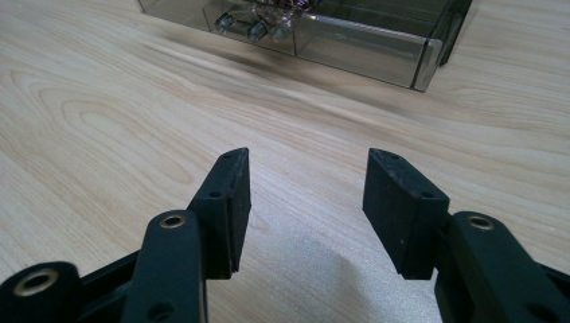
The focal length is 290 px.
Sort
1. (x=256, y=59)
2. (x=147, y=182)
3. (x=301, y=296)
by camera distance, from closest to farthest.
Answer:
1. (x=301, y=296)
2. (x=147, y=182)
3. (x=256, y=59)

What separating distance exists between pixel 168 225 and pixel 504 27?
1.036 feet

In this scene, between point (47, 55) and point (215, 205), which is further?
point (47, 55)

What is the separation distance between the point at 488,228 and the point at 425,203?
0.014 meters

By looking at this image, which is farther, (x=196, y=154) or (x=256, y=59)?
(x=256, y=59)

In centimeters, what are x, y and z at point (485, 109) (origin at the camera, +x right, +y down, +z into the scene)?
(12.6, -3.2, 18.2)

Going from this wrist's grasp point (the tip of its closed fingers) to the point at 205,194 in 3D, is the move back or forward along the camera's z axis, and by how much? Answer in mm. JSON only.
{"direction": "back", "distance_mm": 39}

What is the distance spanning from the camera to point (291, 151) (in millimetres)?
163

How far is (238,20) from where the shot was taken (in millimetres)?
183

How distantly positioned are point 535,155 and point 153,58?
0.266 m

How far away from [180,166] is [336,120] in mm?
95

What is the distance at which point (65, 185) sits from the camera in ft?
0.497

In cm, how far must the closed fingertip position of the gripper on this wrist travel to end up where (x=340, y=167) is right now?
4.6

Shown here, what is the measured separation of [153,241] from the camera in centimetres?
6.1

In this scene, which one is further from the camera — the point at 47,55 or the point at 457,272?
the point at 47,55

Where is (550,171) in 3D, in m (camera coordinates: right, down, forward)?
(0.136, 0.005, 0.148)

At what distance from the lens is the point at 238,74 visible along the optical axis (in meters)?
0.216

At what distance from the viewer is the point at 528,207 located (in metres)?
0.134

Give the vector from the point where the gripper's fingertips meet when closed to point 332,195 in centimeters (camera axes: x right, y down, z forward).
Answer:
(1.5, 1.0, 3.0)

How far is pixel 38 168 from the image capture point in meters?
0.160

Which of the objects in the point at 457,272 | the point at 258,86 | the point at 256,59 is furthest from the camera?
the point at 256,59

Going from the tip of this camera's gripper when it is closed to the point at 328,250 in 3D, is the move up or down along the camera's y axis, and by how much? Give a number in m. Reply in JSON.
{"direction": "down", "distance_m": 0.031}

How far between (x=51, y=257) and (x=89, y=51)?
0.638 feet

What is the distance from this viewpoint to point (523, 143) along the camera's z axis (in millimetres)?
162

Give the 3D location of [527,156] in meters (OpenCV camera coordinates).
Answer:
(0.130, -0.002, 0.155)

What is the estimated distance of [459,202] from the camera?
13.8 cm

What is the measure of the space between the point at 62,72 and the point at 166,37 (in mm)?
86
